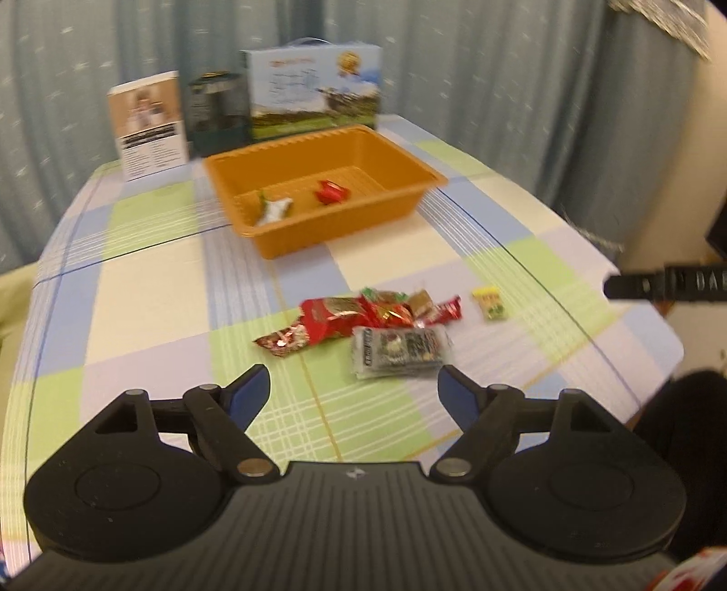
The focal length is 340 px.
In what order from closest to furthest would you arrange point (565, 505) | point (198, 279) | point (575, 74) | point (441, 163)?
point (565, 505) → point (198, 279) → point (441, 163) → point (575, 74)

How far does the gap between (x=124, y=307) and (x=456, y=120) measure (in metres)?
1.10

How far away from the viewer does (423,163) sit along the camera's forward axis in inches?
17.31

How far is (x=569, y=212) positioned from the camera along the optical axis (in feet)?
4.14

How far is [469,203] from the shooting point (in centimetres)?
49.3

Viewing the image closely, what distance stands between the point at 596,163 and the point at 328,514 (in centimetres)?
149.7

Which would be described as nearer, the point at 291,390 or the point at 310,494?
the point at 310,494

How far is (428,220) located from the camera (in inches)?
17.79

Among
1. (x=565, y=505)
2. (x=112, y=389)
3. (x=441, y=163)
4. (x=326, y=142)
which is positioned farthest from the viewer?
(x=441, y=163)

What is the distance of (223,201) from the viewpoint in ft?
1.14

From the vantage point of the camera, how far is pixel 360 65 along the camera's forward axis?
0.59 meters

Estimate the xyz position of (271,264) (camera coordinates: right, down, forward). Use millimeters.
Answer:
(-93, -27, 372)

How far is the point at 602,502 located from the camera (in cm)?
4.0

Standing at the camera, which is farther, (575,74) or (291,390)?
(575,74)

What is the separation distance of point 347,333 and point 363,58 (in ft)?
1.91

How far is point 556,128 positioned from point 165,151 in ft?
4.70

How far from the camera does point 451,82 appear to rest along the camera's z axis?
2.838ft

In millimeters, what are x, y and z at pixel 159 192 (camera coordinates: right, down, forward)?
(-330, -163, 491)

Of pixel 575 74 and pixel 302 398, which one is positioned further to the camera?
pixel 575 74

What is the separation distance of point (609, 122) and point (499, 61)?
0.50 m

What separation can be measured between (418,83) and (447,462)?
1.03m

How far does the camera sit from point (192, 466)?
0.184 feet

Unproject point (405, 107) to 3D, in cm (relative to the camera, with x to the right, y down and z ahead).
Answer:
(15.2, -53.9, 90.8)
